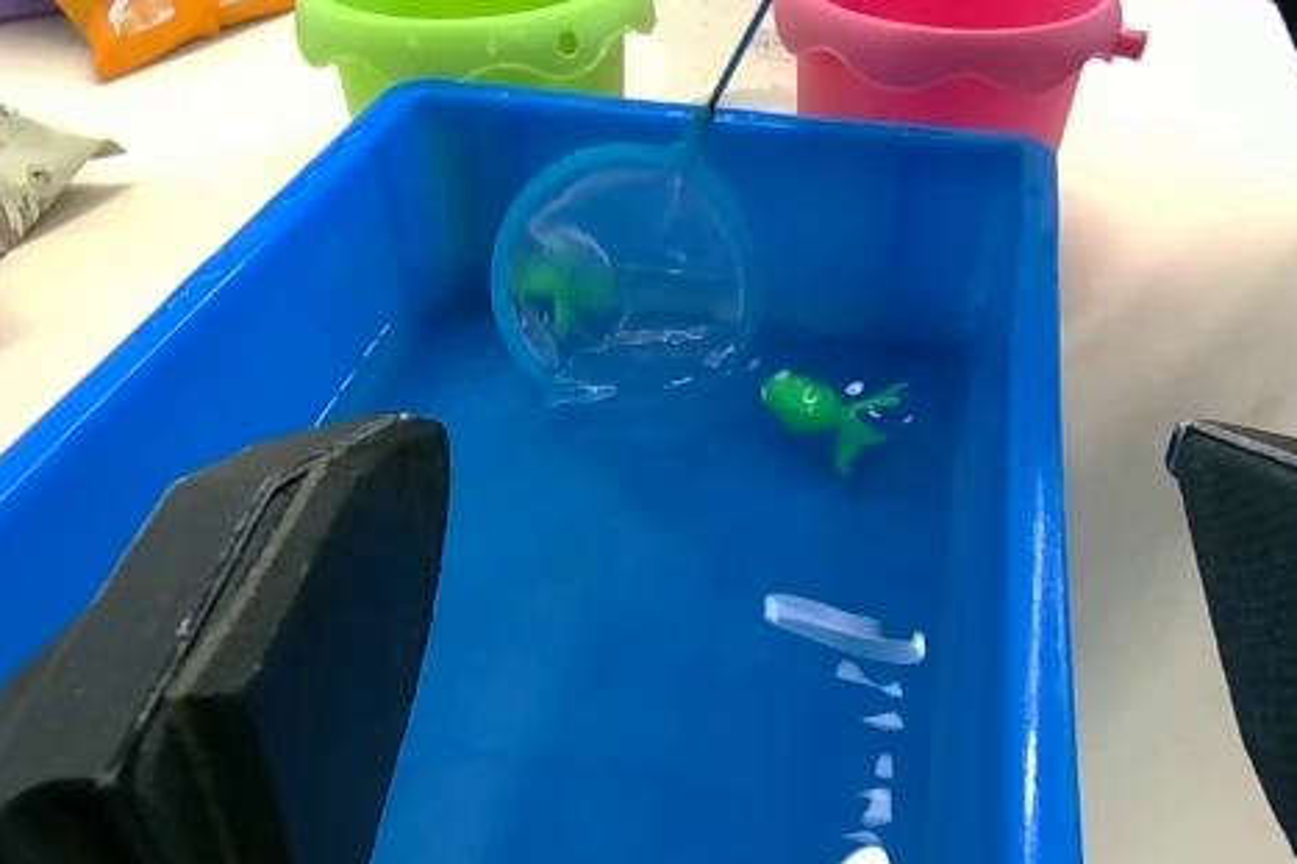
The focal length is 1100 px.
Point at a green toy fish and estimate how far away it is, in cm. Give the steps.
Pixel: (576, 290)
Edge pixels: (534, 257), (595, 318)
Span in pixels = √((595 - 534)² + (318 - 257)²) = 86 px
Physical span ≈ 2.4 cm
Distance from the camera = focal length × physical span / span in pixels = 1100 × 2.4 / 86 = 30.7 cm
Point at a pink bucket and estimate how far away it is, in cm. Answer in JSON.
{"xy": [965, 59], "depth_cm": 31.3}
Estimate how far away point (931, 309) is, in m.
0.310
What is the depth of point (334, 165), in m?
0.281
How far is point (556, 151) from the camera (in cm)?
30.5
